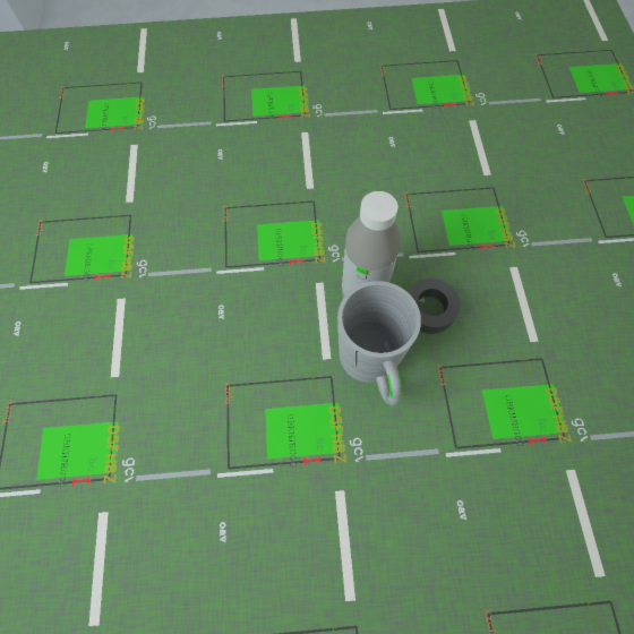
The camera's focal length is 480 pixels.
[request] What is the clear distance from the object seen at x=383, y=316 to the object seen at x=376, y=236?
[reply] 1.2 cm
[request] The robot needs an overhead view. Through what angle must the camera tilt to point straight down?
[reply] 23 degrees
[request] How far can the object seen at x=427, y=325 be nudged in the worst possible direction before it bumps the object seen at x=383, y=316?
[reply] 2.4 cm
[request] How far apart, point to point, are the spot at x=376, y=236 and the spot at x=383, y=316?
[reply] 10.5 cm
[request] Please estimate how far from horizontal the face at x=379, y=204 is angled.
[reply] 0 degrees
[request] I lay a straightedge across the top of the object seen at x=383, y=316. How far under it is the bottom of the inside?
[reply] 9.4 cm
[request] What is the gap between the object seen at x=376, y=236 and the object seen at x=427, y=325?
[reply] 2.1 cm
